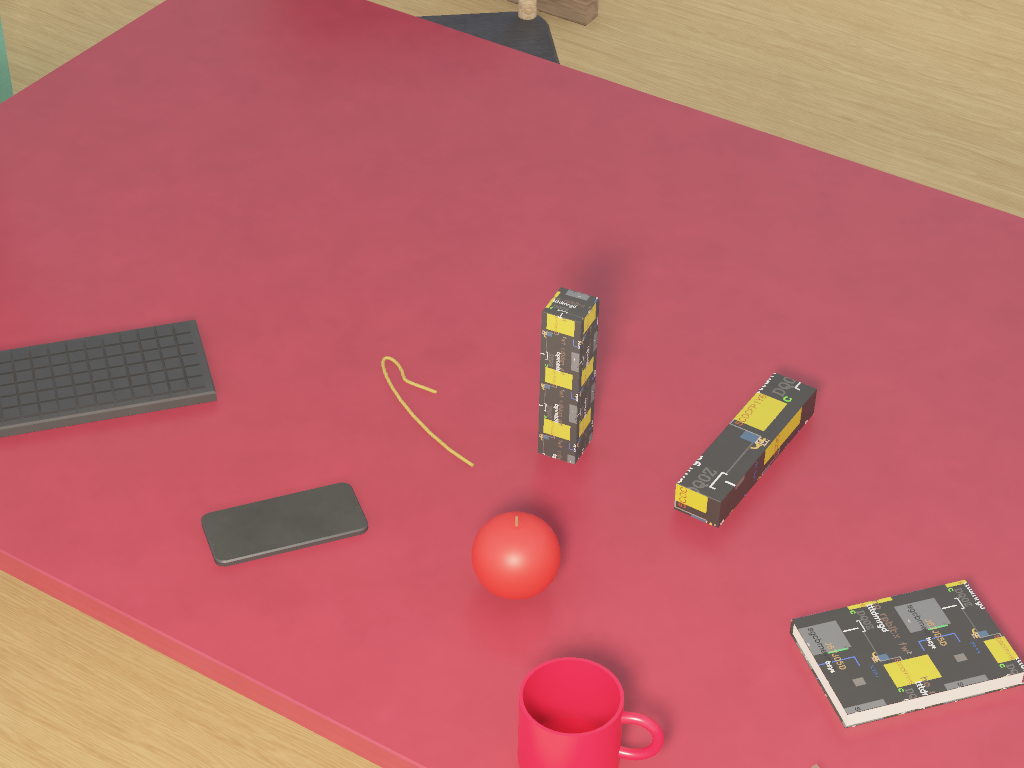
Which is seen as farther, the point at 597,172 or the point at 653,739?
the point at 597,172

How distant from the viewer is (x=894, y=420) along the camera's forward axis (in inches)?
83.13

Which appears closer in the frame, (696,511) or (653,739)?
(653,739)

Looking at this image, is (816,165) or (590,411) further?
(816,165)

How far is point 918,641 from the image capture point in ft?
6.043

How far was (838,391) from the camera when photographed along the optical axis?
2.147 meters

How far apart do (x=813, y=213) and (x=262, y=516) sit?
0.808 metres

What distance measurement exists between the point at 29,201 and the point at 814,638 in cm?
110.7

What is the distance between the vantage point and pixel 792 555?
1.953 metres

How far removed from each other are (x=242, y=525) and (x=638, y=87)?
2.047m

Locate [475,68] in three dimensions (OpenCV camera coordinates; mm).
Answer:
(-48, -412, 2653)

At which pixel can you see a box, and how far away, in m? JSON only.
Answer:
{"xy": [567, 374], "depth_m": 1.983}

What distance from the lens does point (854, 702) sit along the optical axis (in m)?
1.784

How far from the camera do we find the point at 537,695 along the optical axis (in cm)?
175.2

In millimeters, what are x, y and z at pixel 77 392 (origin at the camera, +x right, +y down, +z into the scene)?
(-449, 9, 2103)

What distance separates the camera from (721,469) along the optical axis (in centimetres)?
199.6

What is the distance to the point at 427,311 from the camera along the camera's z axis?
7.368 feet

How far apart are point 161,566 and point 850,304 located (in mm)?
828
